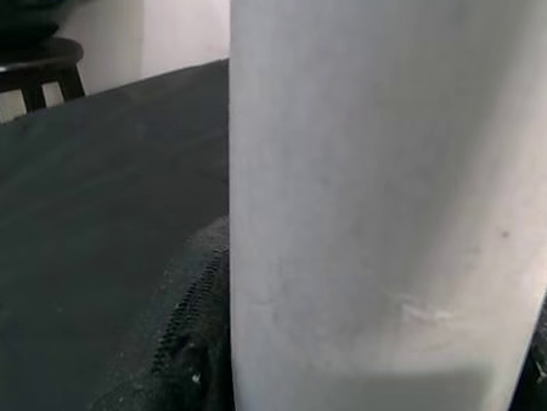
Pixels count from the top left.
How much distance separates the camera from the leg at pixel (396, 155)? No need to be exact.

5 cm

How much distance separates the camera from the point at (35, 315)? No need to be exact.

28 cm

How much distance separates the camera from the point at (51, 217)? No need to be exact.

36 cm

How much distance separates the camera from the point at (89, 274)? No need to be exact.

31 cm

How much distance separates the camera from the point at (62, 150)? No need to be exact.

45 cm

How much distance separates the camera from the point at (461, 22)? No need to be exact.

4 cm

